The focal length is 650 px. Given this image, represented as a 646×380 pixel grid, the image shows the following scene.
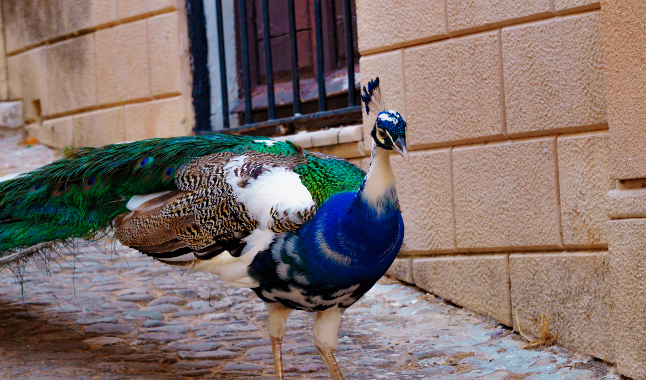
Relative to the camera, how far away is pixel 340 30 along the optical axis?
5.86m

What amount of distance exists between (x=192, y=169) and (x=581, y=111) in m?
2.19

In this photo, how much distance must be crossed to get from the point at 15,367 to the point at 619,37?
11.4 feet

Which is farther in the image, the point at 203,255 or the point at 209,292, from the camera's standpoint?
the point at 209,292

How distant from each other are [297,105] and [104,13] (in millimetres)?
2586

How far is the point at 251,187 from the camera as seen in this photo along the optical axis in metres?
2.92

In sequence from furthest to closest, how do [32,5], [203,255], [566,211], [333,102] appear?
[32,5]
[333,102]
[566,211]
[203,255]

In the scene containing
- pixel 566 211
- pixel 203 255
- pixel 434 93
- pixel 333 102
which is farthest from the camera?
pixel 333 102

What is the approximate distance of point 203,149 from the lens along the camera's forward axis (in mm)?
3332

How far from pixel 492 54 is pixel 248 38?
3013mm

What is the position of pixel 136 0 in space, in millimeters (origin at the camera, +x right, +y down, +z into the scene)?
(-1882, -1908, 6535)

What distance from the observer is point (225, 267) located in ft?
9.92

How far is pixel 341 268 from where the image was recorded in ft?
9.19

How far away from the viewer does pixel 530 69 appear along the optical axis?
3.93 metres

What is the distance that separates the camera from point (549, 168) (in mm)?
3846

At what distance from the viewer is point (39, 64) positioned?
7609 mm

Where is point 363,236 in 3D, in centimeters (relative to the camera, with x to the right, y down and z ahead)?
(17, 20, 278)

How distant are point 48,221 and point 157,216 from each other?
0.77 metres

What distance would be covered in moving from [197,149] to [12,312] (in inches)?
76.2

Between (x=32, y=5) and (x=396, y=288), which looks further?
(x=32, y=5)

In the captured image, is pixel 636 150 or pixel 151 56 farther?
pixel 151 56

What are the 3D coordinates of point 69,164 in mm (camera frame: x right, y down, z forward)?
(-1432, -145, 3666)

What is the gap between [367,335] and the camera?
13.7 ft
